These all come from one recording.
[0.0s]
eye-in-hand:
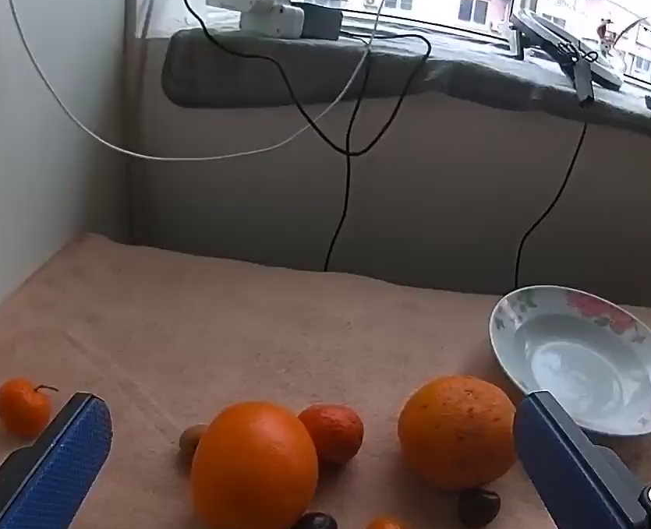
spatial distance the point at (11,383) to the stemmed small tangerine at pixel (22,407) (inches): 0.7
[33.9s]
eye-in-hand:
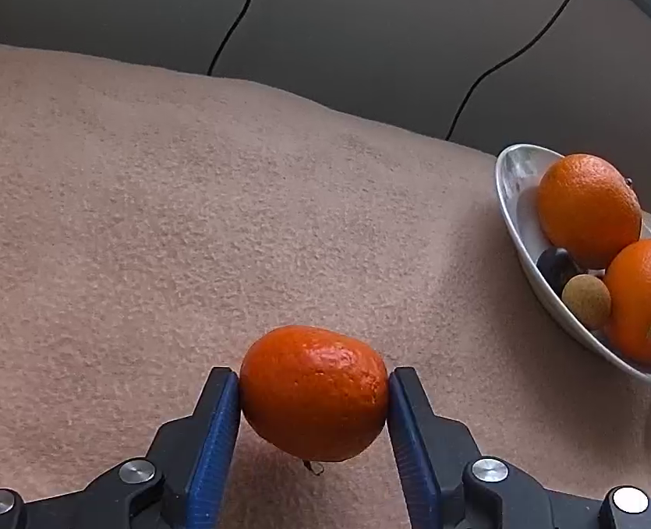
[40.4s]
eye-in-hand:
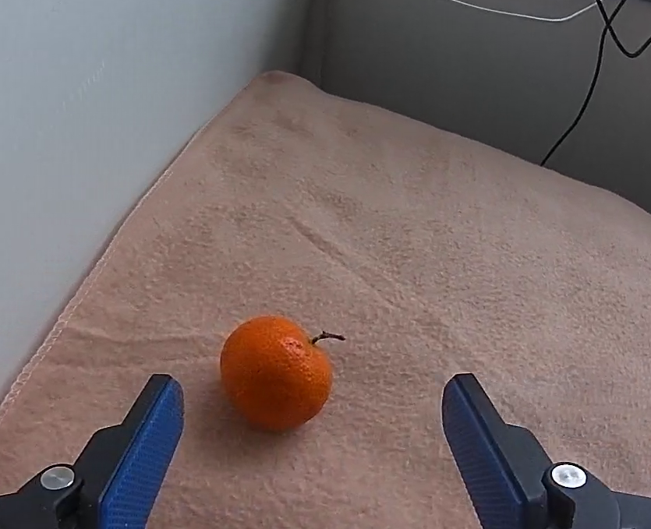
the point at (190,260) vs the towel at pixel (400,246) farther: towel at pixel (400,246)
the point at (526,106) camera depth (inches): 16.3
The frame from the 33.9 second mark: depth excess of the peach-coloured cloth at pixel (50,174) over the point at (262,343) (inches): 1.9
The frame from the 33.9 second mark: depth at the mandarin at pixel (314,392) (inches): 4.2
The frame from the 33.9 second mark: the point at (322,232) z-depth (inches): 8.2
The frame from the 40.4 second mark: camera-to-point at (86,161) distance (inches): 5.8
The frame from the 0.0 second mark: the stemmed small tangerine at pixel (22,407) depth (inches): 9.4
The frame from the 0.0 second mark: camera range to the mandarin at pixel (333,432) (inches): 10.1
